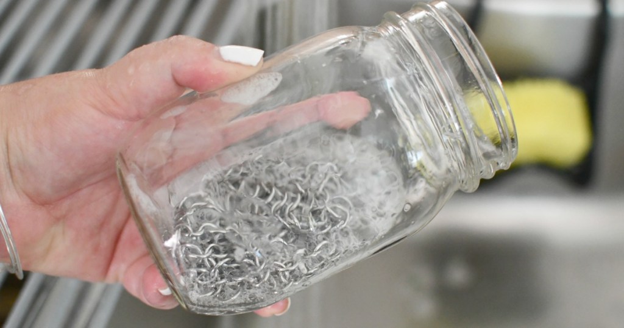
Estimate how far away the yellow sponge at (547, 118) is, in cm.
75.9
